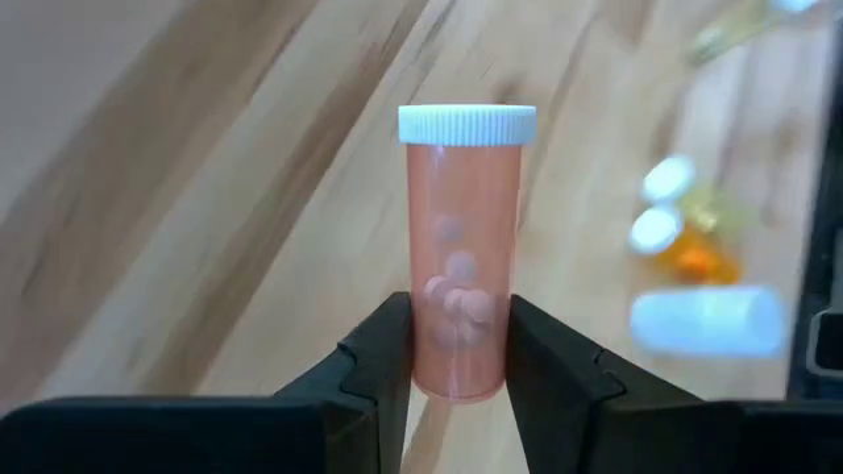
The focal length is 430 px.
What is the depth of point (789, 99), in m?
0.338
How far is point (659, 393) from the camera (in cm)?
6.1
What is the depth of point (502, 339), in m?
0.093
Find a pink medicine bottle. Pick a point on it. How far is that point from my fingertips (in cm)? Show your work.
Where the fingertips would meet: at (463, 315), depth ≈ 11.0 cm
Pink medicine bottle: at (464, 138), depth ≈ 7.8 cm
Ahead = object depth - fingertip depth = 7.8 - 11.0 = -3.2 cm
Right of the fingertips ≈ -0.3 cm
Down from the fingertips ≈ -3.8 cm
Distance = √(ahead² + right² + down²) = √((-3.2)² + (-0.3)² + (-3.8)²) = 5.0 cm
